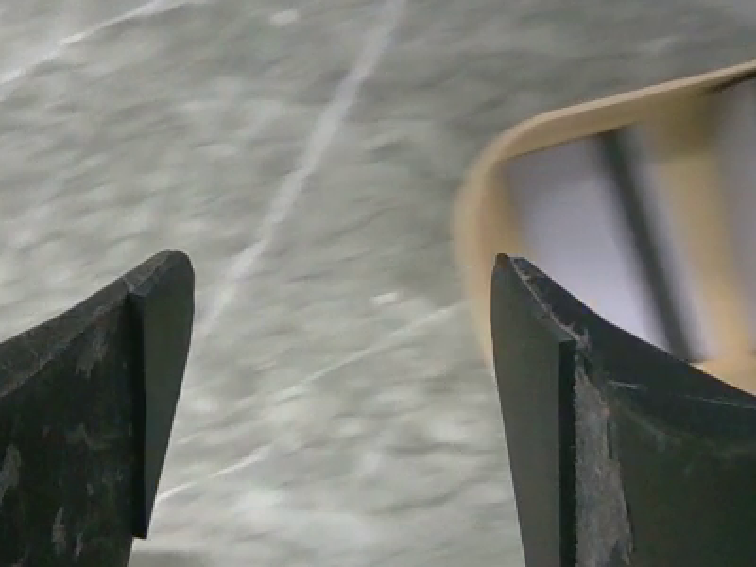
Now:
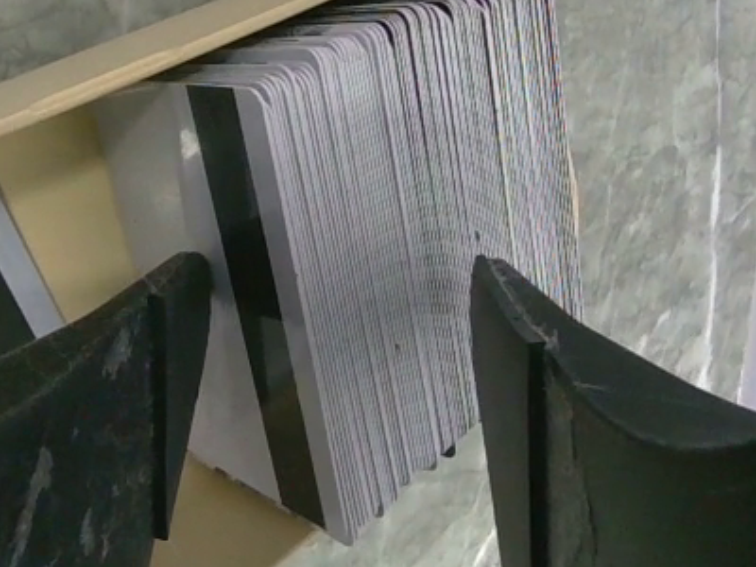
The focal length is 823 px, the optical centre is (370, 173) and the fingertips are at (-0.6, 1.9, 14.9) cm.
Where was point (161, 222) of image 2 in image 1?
[752, 181]
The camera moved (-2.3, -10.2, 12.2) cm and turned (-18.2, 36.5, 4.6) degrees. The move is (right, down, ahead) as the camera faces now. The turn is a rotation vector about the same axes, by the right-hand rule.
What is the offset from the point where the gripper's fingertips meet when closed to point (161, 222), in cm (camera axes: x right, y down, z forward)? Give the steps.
Same point in image 1: (752, 181)
Lens distortion: small
Without the rotation = (752, 181) rotated by (18.2, -36.5, -4.6) degrees = (190, -97)
Shift in y = -97 − 222 = -319 px
Pixels from centre = -97 − 173 = -270 px
Depth = (focal length × move down − pixels from centre × move ahead) ÷ shift = (823 × (-10.2) − (-270) × 12.2) ÷ (-319) = (-8394.6 − (-3294)) ÷ (-319) = -5100.6 ÷ (-319) = 16.0 cm
Right of the camera = (x − centre x) × depth ÷ focal length = (161 − 370) × 16.0 ÷ 823 = -4.1 cm
Down from the camera = (y − centre y) × depth ÷ focal length = (222 − 173) × 16.0 ÷ 823 = 1.0 cm
Offset = (right, down, depth) − fingertips = (-4.1, 1.0, 16.0) − (-0.6, 1.9, 14.9) = (-3.5, -0.9, 1.1) cm
Between the fingers? maybe
